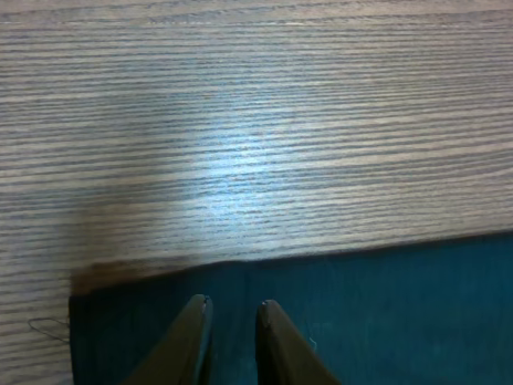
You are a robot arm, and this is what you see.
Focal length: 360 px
| tool tip to the black fabric at pixel x=460, y=311 along axis | 85 mm |
| lateral move to align with the black fabric at pixel x=460, y=311 | 132 mm to the right |
